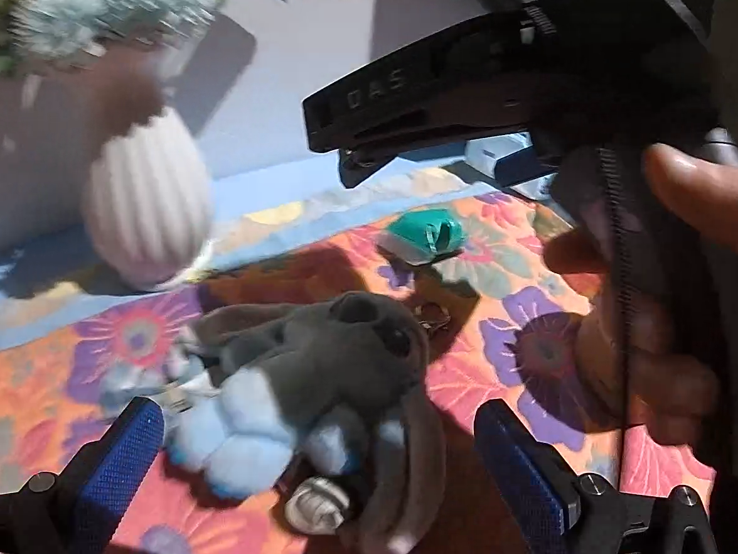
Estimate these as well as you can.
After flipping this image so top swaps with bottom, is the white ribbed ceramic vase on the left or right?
Left
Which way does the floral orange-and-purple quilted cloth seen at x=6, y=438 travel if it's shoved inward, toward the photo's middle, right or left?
Right
